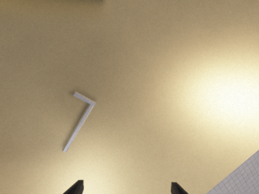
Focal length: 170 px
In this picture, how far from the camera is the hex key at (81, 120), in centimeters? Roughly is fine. I'd estimate 16 cm.
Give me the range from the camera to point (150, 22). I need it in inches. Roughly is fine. Depth: 6 in.
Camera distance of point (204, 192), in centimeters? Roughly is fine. About 21 cm.
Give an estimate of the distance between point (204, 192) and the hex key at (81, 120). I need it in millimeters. About 182 mm, straight-line.
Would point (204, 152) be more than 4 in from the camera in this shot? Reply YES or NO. YES
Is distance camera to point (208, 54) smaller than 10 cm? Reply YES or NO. NO
